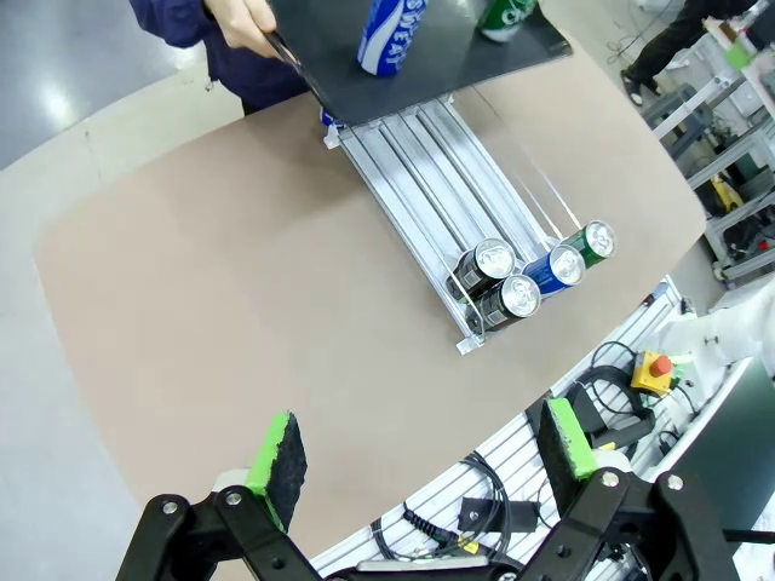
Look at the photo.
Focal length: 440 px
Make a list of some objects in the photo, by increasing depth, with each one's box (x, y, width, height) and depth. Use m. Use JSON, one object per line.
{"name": "blue soda can", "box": [357, 0, 70, 76], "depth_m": 0.402}
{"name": "black soda can", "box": [469, 275, 72, 57], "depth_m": 0.494}
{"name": "blue soda can", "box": [523, 245, 63, 53], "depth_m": 0.500}
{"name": "black soda can", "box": [447, 238, 69, 62], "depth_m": 0.500}
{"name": "green soda can", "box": [562, 220, 54, 49], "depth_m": 0.521}
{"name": "metal can rack", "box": [325, 97, 238, 258], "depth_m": 0.652}

